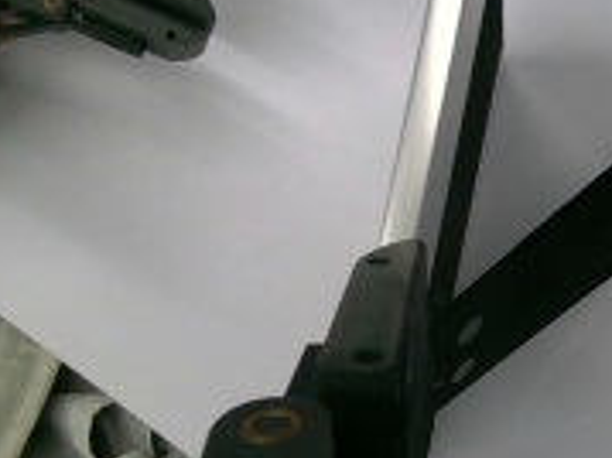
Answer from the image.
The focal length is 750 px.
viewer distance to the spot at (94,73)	361 millimeters
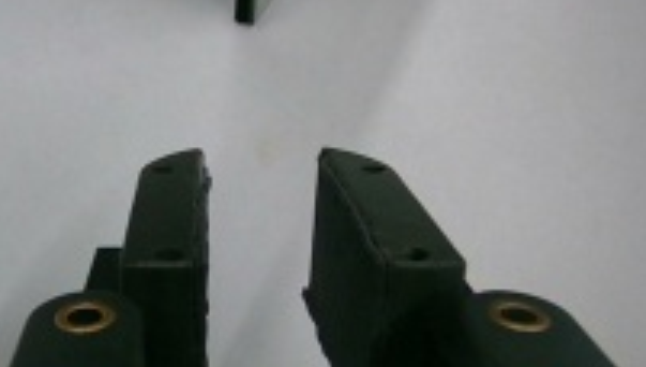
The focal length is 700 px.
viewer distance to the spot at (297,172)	162 millimeters
